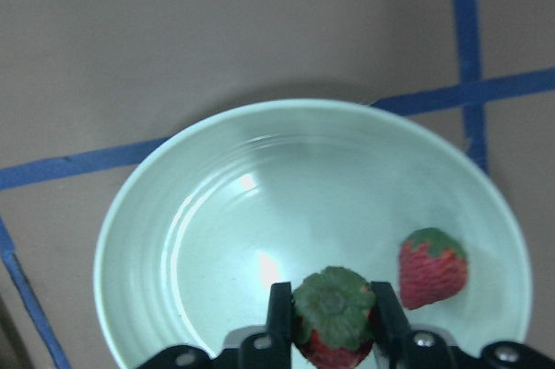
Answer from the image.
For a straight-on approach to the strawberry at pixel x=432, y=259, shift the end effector 44 millimeters right and 10 millimeters up.
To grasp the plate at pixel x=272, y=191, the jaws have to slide left.
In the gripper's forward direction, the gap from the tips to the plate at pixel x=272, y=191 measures 46 millimeters.
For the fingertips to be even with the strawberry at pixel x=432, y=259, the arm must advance 29 millimeters.
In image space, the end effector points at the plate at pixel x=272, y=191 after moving up.
